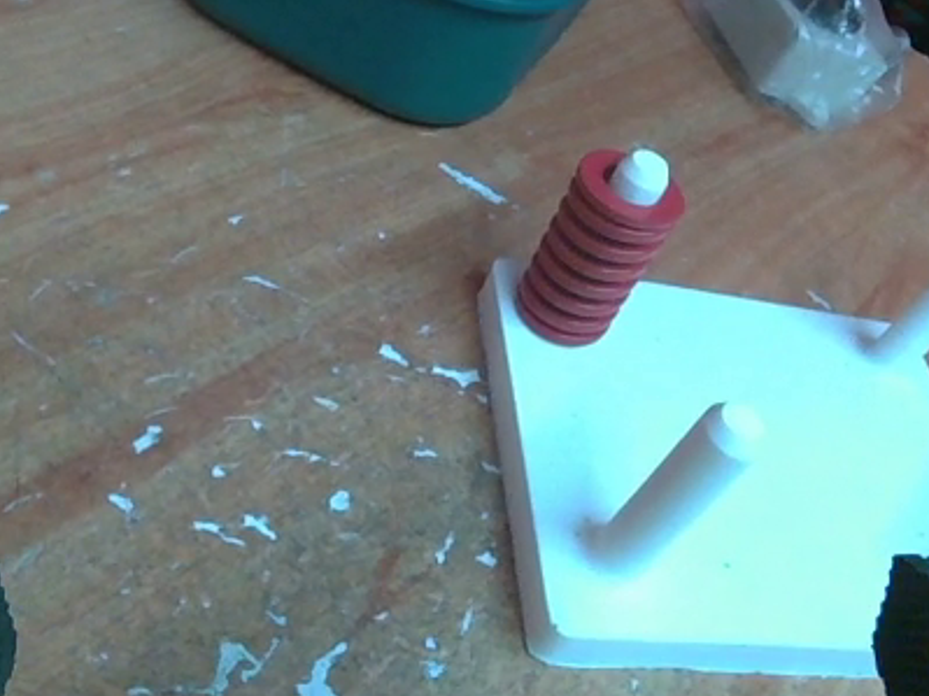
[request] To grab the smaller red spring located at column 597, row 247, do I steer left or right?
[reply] right
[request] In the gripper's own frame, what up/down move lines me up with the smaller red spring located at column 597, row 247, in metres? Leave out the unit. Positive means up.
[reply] -0.024
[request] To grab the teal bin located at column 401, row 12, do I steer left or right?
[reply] left
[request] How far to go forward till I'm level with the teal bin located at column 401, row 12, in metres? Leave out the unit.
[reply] 0.238
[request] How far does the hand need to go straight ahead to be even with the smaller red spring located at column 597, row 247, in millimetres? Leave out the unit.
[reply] 149
